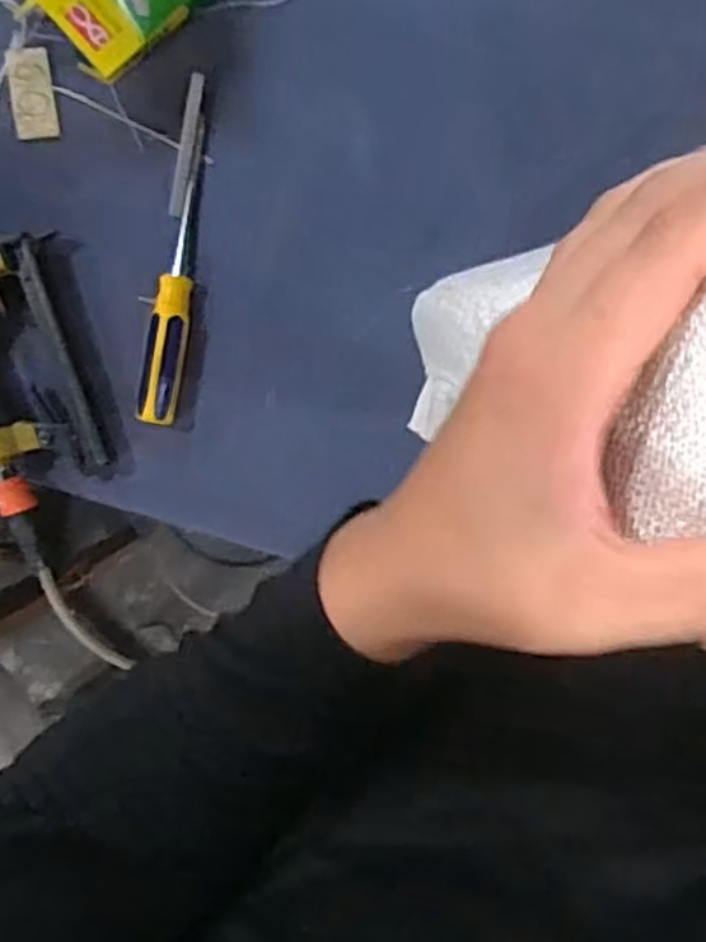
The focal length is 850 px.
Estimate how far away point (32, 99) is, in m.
0.62
